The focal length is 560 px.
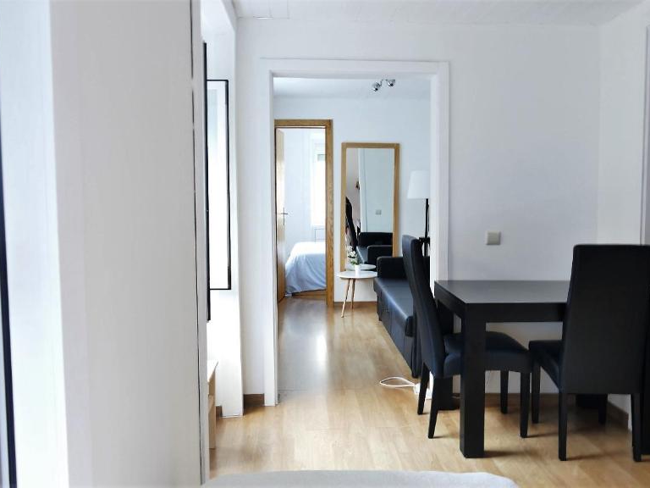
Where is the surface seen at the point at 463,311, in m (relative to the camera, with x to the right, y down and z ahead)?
(0.70, 0.34, 2.79)

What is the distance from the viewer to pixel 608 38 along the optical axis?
341 cm

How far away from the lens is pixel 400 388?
385cm

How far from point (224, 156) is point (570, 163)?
2.19 m

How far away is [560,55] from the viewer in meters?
3.51

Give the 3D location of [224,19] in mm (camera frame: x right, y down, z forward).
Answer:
(-538, -1208, 3005)

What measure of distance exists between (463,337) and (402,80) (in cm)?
355

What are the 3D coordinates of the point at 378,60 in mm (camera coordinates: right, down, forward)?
(338, -1146, 3468)

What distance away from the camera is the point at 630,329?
103 inches

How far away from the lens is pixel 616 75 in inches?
131

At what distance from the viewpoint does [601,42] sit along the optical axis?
3481 millimetres

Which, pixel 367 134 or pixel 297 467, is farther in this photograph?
pixel 367 134

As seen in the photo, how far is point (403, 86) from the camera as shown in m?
5.88

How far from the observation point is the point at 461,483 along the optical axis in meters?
1.02

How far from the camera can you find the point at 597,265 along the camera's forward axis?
256 cm

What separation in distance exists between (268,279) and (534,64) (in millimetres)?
2171

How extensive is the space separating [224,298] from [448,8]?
7.04 feet

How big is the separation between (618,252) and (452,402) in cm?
145

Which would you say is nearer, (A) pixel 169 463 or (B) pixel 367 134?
(A) pixel 169 463

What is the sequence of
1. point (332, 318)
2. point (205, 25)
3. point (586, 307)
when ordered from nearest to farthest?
point (586, 307), point (205, 25), point (332, 318)

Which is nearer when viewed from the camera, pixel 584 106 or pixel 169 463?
pixel 169 463

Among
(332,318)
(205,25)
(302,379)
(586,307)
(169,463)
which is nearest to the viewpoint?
(169,463)

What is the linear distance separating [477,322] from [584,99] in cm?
178
